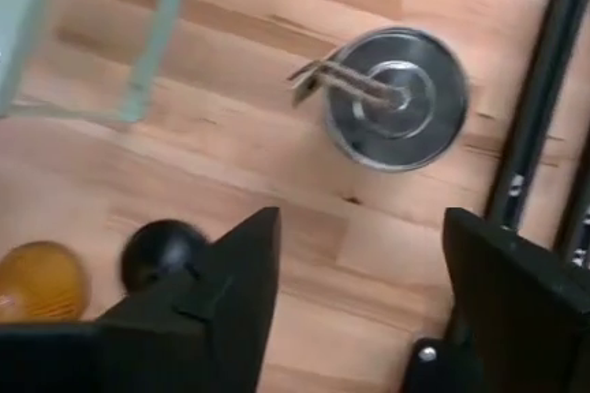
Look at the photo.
Query: Ignore everything else; how wide is the lidded metal can?
A: 7.7 cm
B: 12.9 cm
Result: A
Query: depth of the amber holder
A: 14.4 cm
B: 28.4 cm
C: 7.3 cm
Result: B
Query: Tell me the distance from the viewpoint to the lidded metal can.
A: 41.9 cm
B: 23.4 cm
Result: B
